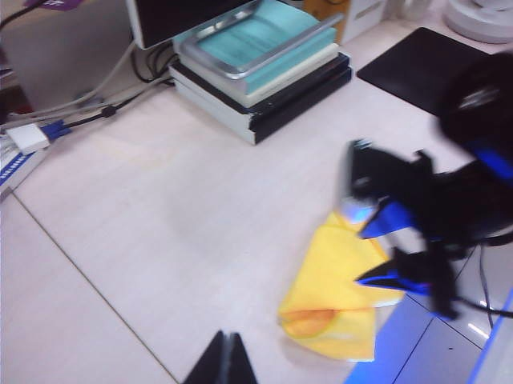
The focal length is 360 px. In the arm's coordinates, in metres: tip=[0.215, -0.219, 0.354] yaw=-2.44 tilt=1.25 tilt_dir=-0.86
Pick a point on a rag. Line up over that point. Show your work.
Rag: pixel (337, 297)
Spot straight below the gripper: below the image
Error right in the image ≈ 0.093 m
Error up in the image ≈ 0.162 m
Image right, in the arm's axes = (cos(yaw), sin(yaw)) = (cos(-2.44), sin(-2.44)) = (-0.764, -0.645)
Image up, in the arm's axes = (-sin(yaw), cos(yaw)) = (0.645, -0.764)
Move = error right × image right + error up × image up = 0.093 × (-0.764, -0.645) + 0.162 × (0.645, -0.764) = (0.033, -0.184) m
Target = tip + move = (0.215, -0.219) + (0.033, -0.184) = (0.248, -0.403) m
Length of the move = √(0.033² + (-0.184)²) = 0.187 m
Lined up before the move (within 0.02 m)? 0.187 ≥ 0.02, so no
